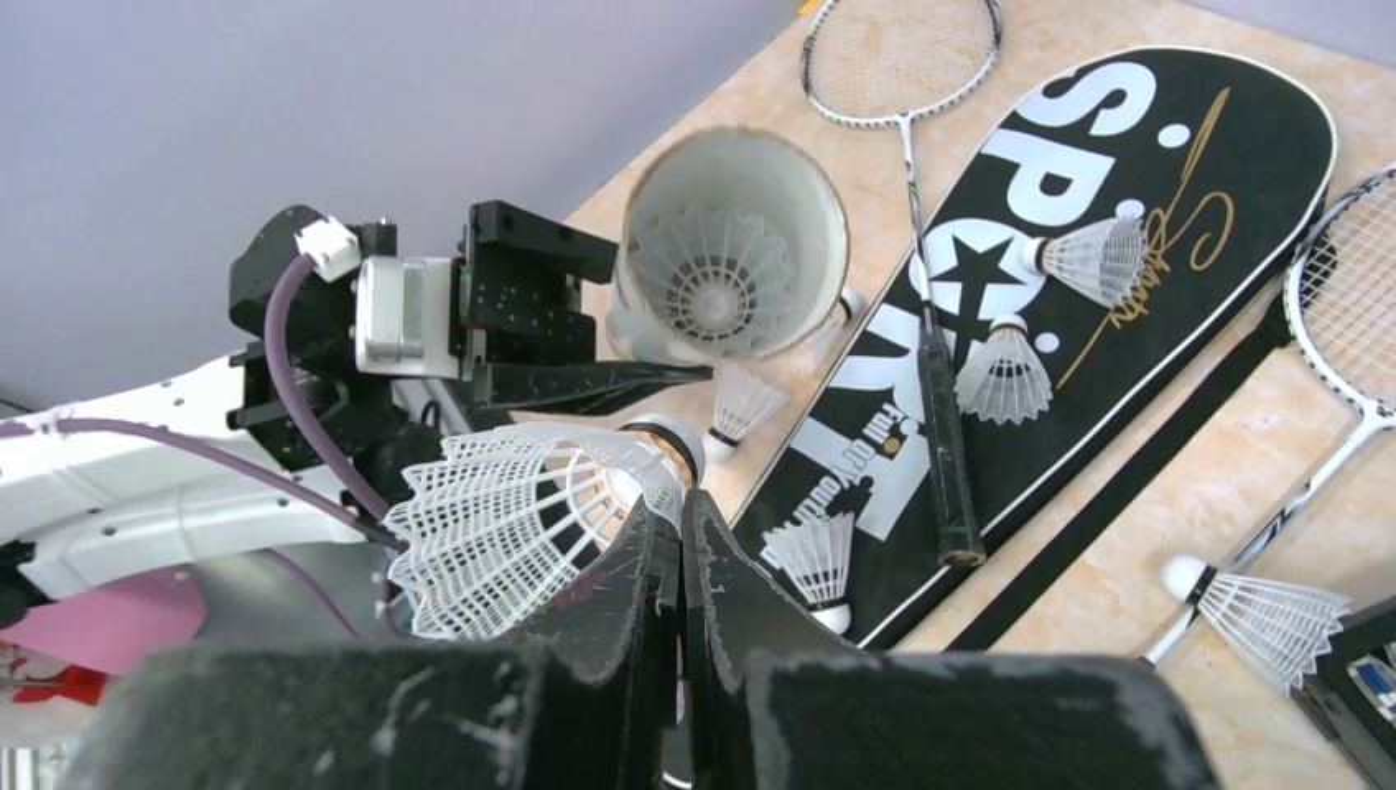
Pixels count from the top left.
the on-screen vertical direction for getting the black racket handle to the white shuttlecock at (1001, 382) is up
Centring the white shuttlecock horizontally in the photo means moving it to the left.
